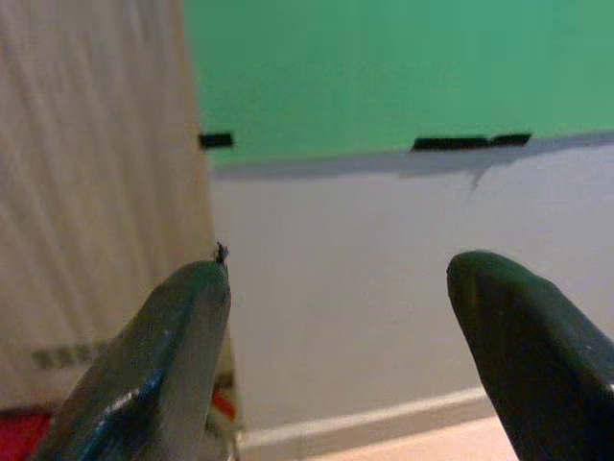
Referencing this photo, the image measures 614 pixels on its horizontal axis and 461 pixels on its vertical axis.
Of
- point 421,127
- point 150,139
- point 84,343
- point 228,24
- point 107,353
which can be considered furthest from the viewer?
point 84,343

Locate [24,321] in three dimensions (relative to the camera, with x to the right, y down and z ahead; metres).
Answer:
(-0.533, 0.161, 0.718)

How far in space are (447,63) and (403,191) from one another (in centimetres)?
15.9

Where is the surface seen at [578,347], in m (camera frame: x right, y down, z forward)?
(0.042, 0.017, 0.060)

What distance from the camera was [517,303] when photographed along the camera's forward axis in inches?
2.87

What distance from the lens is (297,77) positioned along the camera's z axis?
0.40 metres

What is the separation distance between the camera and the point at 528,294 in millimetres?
73

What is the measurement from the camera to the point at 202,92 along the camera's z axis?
1.287 feet

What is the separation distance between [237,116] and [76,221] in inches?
15.00

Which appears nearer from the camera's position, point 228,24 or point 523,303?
point 523,303

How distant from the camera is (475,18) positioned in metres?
0.40

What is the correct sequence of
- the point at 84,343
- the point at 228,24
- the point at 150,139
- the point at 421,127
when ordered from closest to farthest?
the point at 228,24 → the point at 421,127 → the point at 150,139 → the point at 84,343

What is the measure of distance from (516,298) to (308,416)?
0.77 metres

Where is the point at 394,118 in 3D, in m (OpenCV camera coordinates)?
(0.096, -0.132, 0.444)

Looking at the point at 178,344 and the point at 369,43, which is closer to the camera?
the point at 178,344

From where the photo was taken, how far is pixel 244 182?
460 mm

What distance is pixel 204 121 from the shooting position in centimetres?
40.7

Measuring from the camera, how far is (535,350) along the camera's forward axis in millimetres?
67

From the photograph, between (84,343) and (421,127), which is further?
(84,343)

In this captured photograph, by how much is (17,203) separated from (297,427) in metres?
0.63

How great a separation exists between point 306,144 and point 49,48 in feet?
1.18

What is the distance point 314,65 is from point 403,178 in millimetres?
182

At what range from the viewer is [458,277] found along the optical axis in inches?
3.76
